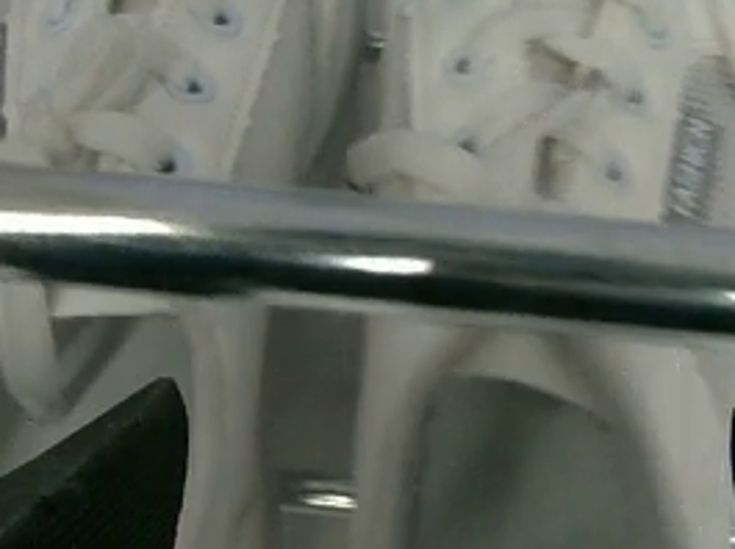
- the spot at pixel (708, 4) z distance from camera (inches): 8.9
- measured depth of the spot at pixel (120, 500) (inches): 4.9
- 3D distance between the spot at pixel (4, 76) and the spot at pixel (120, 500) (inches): 5.0
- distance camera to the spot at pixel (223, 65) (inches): 8.8
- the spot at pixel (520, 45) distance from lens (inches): 8.7
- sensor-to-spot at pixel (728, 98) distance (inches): 8.8
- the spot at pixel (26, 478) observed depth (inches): 4.5
